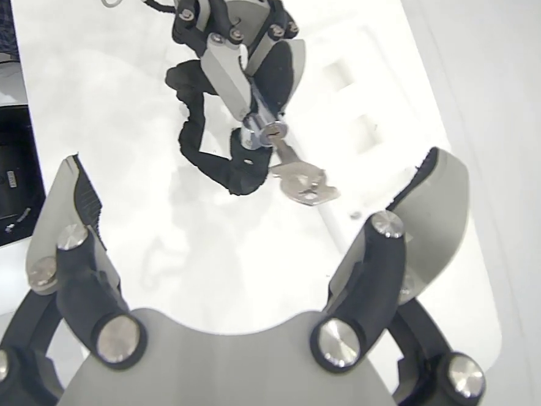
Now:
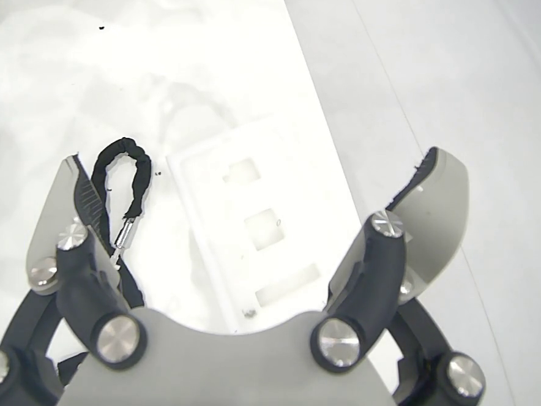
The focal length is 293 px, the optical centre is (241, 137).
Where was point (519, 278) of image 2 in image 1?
[523, 181]
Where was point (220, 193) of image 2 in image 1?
[314, 99]
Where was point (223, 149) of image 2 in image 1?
[311, 52]
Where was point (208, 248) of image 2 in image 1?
[311, 157]
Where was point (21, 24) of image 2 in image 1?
out of view
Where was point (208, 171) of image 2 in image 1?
hidden
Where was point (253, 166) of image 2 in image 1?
[344, 70]
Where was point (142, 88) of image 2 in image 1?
out of view
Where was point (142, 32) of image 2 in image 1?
out of view
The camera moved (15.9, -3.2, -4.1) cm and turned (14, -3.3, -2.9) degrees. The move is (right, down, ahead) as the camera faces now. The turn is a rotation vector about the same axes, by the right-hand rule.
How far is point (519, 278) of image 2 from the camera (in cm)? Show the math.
Match in image 1: (523, 181)
Lens distortion: too large to triangulate
Depth ≈ 101.2 cm
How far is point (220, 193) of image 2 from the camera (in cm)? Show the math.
Match in image 1: (314, 99)
Lens distortion: small
Corrected for the turn = (314, 99) rotated by (-14, 3.3, 2.9) degrees = (332, 175)
Disparity in x = 332 - 220 = 112 px
Pixels from centre = 332 - 241 = 91 px
Depth = (focal length × move right - pixels from centre × move ahead) / disparity = (293 × 15.9 - 91 × (-4.1)) / 112 = (4658.7 - (-373.1)) / 112 = 5031.8 / 112 = 44.9 cm
